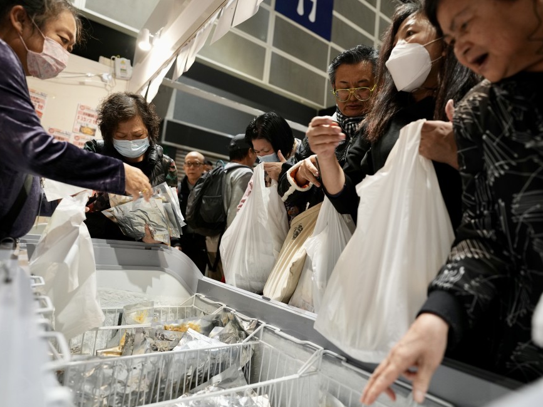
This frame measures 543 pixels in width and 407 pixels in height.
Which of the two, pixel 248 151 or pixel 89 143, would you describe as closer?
pixel 89 143

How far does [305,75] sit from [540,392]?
5.38 m

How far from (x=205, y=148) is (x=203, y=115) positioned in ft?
1.43

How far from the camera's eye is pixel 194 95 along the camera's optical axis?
4.31m

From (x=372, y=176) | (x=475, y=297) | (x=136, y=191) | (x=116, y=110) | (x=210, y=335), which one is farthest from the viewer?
(x=116, y=110)

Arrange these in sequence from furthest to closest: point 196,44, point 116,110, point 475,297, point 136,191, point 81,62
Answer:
point 81,62 > point 196,44 > point 116,110 > point 136,191 > point 475,297

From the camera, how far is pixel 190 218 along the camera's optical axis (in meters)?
2.59

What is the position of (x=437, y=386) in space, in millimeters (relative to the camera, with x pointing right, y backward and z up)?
(313, -633, -344)

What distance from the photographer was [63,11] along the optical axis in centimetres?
108

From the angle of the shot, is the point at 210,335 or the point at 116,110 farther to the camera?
the point at 116,110

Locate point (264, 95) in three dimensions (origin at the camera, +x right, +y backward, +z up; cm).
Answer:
(-10, -491, 156)

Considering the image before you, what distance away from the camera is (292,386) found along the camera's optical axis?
90 centimetres

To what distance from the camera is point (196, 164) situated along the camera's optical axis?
3.53 metres

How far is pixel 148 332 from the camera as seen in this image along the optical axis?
44.1 inches

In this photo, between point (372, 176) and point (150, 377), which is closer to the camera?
point (372, 176)

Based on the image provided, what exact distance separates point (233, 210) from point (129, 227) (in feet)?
2.37

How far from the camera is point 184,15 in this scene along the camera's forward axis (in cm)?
241

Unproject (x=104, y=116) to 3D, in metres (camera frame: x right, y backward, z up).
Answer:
(-0.94, -1.94, 0.49)

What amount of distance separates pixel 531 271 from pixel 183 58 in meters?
2.71

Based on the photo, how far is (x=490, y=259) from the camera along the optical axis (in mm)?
594

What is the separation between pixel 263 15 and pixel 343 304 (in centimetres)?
486

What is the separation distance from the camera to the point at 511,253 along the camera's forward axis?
0.59 m

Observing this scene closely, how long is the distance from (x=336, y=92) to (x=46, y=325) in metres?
1.25
